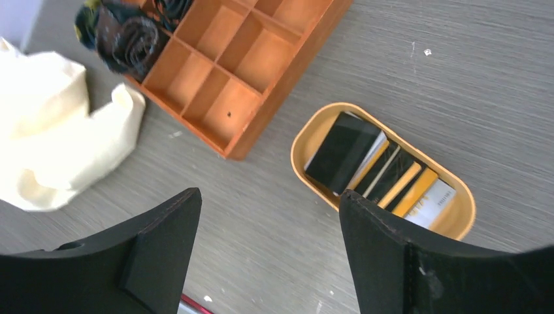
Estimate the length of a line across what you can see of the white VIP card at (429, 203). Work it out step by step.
Actual size ≈ 2.4 cm
Opposite edges: (422, 197), (440, 213)
Size in pixels = √((440 − 422)² + (213 − 197)²) = 24 px
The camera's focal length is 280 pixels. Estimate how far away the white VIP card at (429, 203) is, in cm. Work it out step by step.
Depth = focal length × actual size / size in pixels = 280 × 2.4 / 24 = 28.0 cm
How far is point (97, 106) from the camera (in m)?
0.487
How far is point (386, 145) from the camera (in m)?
0.311
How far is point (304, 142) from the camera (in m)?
0.333
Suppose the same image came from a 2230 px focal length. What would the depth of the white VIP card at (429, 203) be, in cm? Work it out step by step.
Depth = focal length × actual size / size in pixels = 2230 × 2.4 / 24 = 223.0 cm
